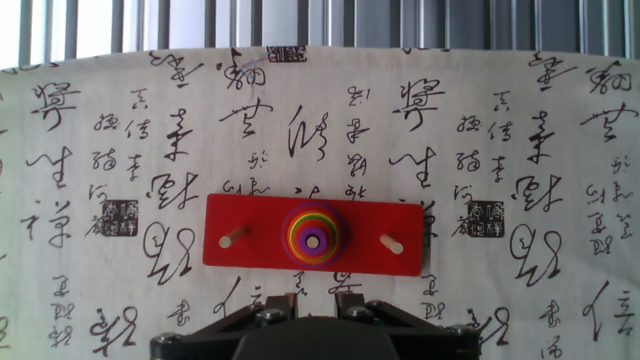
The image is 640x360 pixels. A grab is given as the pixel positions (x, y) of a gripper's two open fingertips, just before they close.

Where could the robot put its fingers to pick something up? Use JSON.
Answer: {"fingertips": [[221, 225], [252, 247]]}

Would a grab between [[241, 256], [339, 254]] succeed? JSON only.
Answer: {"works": false, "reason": "slips"}

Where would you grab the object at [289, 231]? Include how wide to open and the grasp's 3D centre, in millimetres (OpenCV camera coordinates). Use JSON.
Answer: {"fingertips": [[266, 235], [363, 232]], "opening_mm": 74, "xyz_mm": [-6, 44, 345]}

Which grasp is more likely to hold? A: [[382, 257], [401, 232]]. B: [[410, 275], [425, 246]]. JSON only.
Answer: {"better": "A", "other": "misses"}

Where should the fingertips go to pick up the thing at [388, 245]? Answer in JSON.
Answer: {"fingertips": [[379, 261], [404, 228]]}

